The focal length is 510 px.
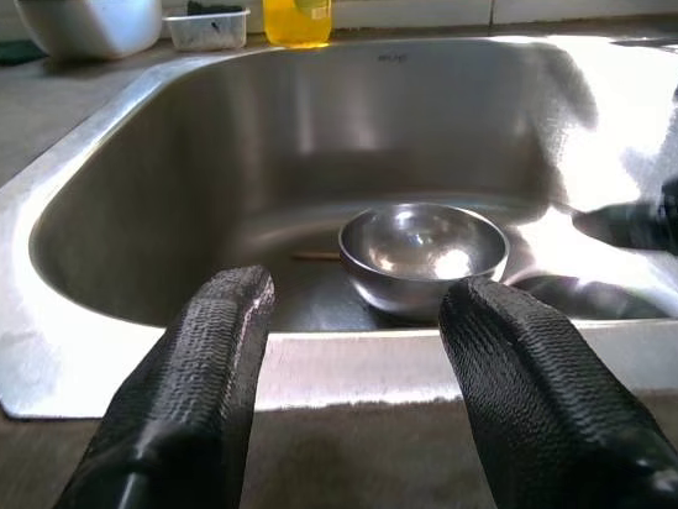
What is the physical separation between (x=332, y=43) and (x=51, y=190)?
37.5cm

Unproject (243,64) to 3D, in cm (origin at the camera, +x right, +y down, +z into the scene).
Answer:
(-9.2, -18.4, 48.4)

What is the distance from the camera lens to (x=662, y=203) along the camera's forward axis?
272 mm

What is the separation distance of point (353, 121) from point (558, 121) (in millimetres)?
208

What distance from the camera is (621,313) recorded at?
428 millimetres

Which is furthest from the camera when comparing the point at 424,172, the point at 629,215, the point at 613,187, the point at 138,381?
the point at 424,172

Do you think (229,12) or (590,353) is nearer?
(590,353)

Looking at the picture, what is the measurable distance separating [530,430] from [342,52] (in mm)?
509

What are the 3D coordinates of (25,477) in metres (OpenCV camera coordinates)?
(-0.063, 0.045, 0.099)

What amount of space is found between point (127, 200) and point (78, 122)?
6.6 centimetres

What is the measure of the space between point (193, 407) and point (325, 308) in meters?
0.39

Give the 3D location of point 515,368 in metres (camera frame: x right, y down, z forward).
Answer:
(0.024, 0.016, 0.071)

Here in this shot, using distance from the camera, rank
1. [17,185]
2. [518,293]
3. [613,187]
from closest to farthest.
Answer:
[518,293] → [17,185] → [613,187]

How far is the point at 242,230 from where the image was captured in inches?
20.00

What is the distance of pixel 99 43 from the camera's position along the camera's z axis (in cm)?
45.5

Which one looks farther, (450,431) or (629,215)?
(629,215)

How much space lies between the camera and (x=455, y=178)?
0.58 m

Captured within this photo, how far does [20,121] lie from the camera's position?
31.6 centimetres

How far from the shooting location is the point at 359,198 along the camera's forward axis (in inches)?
22.75

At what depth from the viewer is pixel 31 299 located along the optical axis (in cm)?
14.9

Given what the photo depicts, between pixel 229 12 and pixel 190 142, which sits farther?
pixel 229 12

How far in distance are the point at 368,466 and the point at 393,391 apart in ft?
0.06

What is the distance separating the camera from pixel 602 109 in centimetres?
47.5
